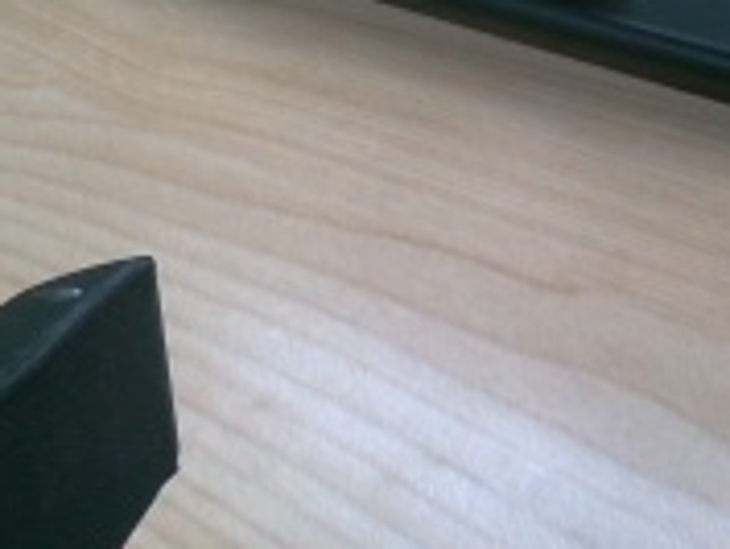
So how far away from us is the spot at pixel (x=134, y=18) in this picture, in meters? approximately 0.26 m
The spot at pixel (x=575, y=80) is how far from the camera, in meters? approximately 0.21 m
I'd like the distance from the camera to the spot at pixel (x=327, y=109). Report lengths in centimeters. approximately 22 cm
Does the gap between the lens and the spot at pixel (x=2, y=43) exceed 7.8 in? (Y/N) Y
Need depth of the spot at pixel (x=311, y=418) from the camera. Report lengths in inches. approximately 7 in
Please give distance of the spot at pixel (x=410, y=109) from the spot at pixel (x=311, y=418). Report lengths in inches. approximately 3 in
